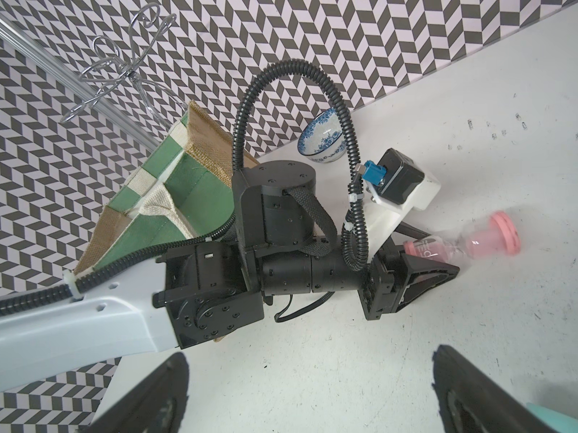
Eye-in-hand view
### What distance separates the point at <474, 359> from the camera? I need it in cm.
21.4 cm

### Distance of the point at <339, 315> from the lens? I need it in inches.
12.4 in

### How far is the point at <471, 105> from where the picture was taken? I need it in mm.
372 mm

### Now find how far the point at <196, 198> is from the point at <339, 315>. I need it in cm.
22.6 cm

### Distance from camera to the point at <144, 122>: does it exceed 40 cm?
yes

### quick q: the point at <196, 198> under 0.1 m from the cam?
no

